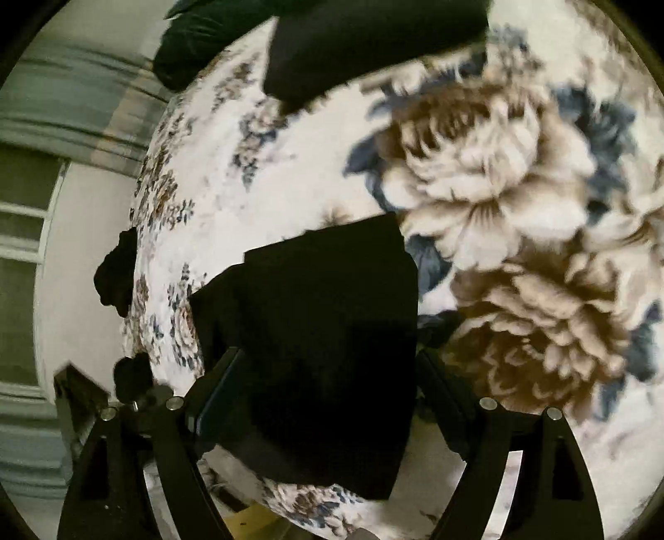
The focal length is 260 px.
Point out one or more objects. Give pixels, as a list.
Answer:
- dark green cloth [194, 42]
- black garment [328, 332]
- blanket [498, 166]

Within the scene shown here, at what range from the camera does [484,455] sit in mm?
43
